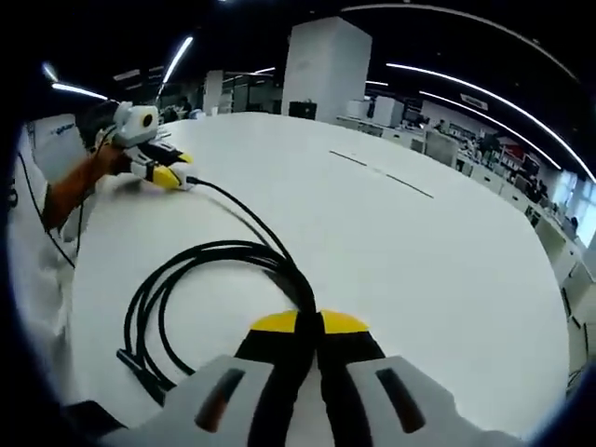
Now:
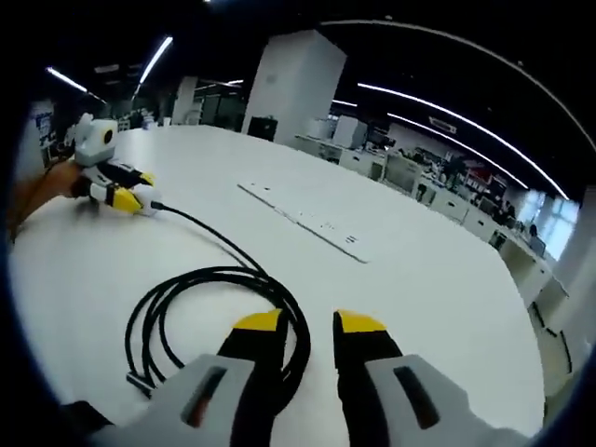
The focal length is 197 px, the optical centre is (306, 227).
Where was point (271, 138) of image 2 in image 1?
[312, 121]
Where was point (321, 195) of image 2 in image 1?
[387, 160]
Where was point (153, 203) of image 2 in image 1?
moved
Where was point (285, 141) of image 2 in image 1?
[323, 119]
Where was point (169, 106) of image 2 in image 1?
[197, 101]
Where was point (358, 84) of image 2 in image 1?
[386, 64]
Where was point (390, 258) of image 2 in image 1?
[445, 199]
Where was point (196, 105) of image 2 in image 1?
[226, 96]
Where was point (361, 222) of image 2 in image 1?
[421, 178]
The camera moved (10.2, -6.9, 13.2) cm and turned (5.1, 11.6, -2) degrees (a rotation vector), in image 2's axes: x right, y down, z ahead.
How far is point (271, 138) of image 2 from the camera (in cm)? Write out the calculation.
Match in image 1: (312, 121)
Lens distortion: too large to triangulate
Estimated depth ≈ 268.1 cm
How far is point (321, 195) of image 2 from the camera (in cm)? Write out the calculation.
Match in image 1: (387, 160)
Lens distortion: too large to triangulate
Estimated depth ≈ 46.6 cm
